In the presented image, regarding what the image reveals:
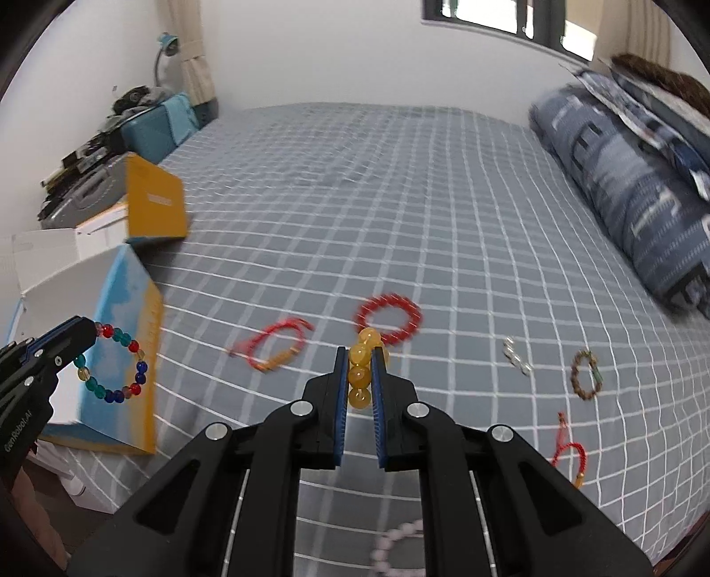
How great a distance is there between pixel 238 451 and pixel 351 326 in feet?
0.842

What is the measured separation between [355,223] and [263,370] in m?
0.297

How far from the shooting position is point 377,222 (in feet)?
1.539

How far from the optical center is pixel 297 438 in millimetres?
67

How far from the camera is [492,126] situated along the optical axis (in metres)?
0.794

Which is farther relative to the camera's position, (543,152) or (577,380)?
(543,152)

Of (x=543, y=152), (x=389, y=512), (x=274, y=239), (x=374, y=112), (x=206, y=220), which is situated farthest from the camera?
(x=374, y=112)

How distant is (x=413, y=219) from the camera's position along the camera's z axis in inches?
18.80

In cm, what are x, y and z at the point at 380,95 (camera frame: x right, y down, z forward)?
(6.9, -77.7, 89.8)

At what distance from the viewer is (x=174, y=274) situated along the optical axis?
37.7cm

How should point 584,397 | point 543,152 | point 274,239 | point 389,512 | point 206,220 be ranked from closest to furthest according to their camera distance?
point 389,512
point 584,397
point 274,239
point 206,220
point 543,152

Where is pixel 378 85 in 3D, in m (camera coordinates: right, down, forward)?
(0.063, -0.809, 0.867)

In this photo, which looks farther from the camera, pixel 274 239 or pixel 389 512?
pixel 274 239

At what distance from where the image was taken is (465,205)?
0.523 m

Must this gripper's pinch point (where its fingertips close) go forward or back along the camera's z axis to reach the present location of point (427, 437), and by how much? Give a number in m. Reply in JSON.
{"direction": "back", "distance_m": 0.065}

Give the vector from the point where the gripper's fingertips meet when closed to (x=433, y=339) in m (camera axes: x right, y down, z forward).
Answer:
(0.079, 0.021, 0.171)

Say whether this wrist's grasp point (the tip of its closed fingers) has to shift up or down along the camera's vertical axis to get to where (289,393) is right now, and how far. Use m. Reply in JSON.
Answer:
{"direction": "down", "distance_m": 0.069}

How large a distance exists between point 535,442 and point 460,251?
30.2cm

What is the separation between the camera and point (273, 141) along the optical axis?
0.786m

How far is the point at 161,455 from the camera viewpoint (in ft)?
0.645

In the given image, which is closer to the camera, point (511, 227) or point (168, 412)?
point (168, 412)

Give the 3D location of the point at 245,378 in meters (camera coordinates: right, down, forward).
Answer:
(-0.127, 0.097, 0.265)

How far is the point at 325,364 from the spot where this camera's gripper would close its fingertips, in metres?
0.161

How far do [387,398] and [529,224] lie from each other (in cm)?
54.4

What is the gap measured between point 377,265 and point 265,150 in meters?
0.639

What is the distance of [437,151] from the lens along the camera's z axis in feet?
2.301

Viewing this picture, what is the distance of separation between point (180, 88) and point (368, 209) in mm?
1188
